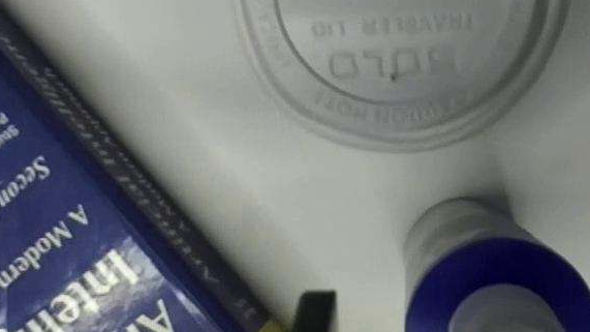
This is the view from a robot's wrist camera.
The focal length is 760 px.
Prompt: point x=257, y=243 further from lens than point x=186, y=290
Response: yes

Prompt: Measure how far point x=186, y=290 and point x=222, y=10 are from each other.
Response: Best guess: 120 millimeters.

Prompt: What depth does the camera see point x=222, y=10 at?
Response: Point x=222, y=10 sits about 331 millimeters away.

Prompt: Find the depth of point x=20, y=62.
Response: Looks like 309 millimeters.

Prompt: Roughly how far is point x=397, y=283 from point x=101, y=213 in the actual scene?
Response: I get 125 millimeters.

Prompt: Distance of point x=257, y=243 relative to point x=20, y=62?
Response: Approximately 115 millimeters.

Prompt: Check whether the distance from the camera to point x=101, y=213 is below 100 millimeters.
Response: no

